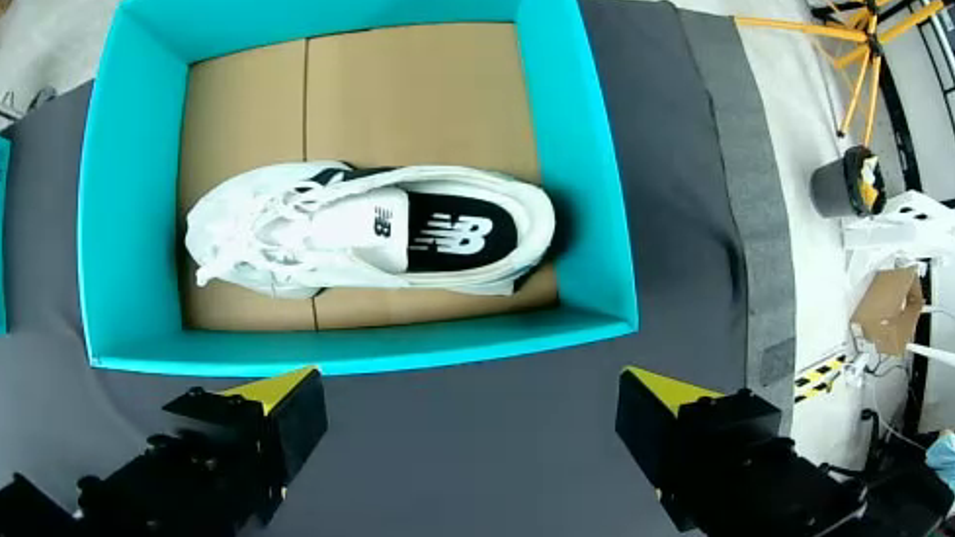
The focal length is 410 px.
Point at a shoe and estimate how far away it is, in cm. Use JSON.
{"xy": [284, 231], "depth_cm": 25.5}
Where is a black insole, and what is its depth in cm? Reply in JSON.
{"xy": [457, 233], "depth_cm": 30.2}
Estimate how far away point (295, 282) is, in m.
0.26
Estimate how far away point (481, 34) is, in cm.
37.4
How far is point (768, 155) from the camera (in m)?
0.40
